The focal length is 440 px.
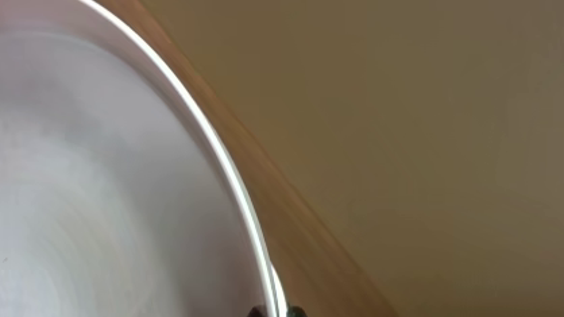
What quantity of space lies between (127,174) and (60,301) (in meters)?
0.044

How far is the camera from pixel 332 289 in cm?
58.2

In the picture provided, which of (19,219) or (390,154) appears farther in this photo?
(390,154)

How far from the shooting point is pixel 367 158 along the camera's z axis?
21.49 inches

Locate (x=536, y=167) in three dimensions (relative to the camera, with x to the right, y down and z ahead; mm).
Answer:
(287, 11, 494)

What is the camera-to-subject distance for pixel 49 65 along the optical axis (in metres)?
0.120

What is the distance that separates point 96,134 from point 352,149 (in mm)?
446

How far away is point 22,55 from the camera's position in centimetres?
12.1

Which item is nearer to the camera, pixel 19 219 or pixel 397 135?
pixel 19 219

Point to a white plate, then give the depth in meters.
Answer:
[26,196], 0.128 meters

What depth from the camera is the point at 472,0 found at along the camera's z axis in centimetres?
41.3

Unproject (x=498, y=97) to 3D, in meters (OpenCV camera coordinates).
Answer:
(0.226, -0.063, 0.459)

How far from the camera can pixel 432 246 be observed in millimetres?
599

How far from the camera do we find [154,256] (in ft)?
0.385

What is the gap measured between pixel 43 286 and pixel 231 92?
432mm

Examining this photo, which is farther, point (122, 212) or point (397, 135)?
point (397, 135)

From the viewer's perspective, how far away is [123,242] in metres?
0.120
